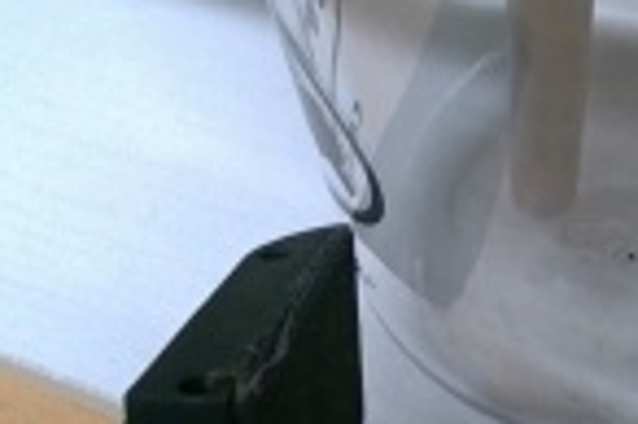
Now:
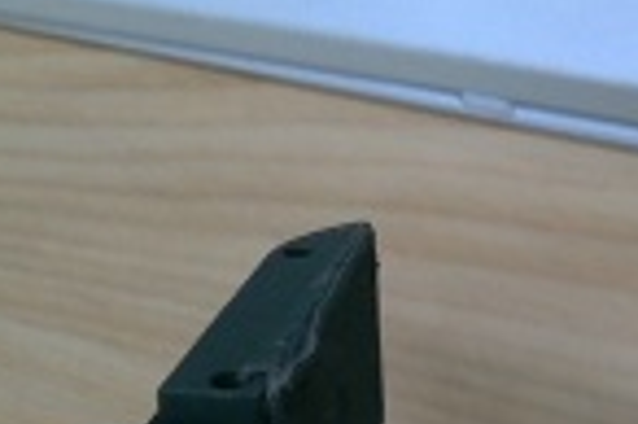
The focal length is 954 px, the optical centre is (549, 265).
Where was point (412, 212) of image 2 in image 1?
out of view
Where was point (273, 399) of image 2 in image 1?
on the gripper
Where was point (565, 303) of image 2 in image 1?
out of view
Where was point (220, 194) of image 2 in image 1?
out of view
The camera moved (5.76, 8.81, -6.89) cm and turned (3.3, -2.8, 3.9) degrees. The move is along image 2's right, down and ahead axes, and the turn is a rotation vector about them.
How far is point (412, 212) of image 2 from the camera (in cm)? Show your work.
Same point in image 1: out of view, so can't triangulate
Depth by eye ≈ 17.2 cm
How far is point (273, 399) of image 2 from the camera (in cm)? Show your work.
Same point in image 1: it moves with the camera, so can't triangulate
Depth by eye ≈ 7.1 cm
